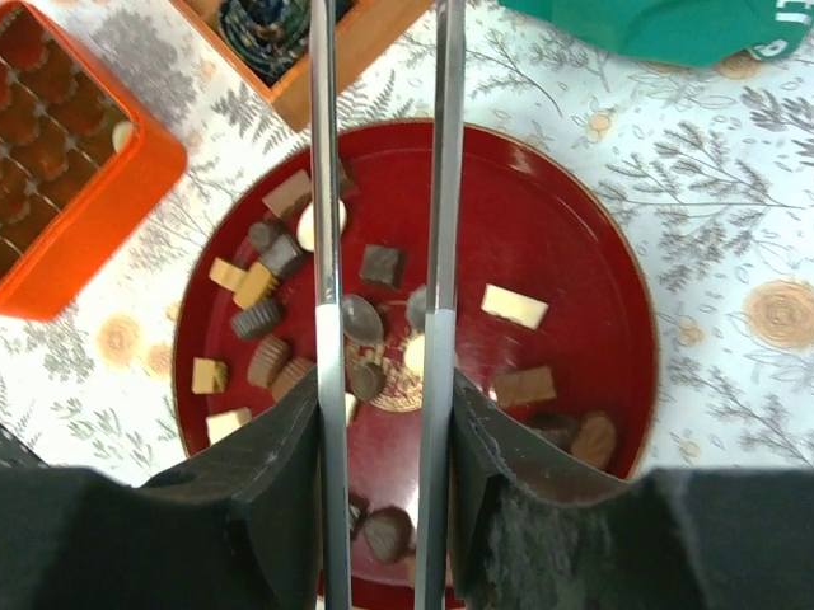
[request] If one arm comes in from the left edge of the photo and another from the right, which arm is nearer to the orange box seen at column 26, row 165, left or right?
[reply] left
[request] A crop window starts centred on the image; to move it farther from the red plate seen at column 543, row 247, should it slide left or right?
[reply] left
